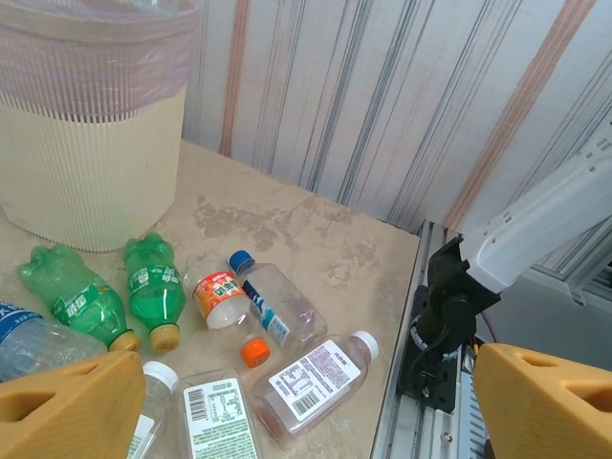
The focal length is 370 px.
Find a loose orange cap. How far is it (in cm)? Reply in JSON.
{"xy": [253, 352], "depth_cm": 40.0}
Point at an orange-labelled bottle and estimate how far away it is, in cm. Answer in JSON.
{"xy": [218, 296], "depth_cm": 43.0}
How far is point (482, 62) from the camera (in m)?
0.60
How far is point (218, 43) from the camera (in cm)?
74.9
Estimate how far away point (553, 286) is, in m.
0.70
